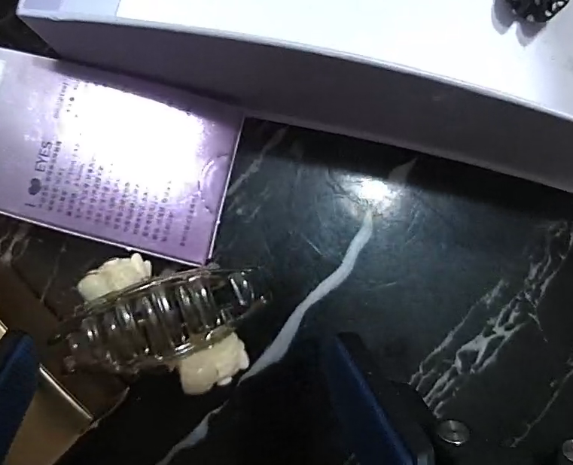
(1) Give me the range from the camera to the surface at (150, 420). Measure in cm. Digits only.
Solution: 15
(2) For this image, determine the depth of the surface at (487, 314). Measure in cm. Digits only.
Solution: 16
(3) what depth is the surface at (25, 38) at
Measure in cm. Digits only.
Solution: 15
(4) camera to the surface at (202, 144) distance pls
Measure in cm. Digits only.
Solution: 13
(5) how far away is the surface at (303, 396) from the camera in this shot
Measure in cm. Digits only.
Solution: 15
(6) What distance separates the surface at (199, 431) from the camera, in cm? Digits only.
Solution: 15
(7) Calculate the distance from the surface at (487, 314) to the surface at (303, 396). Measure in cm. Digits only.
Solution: 7
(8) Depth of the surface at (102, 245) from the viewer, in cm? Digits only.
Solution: 15
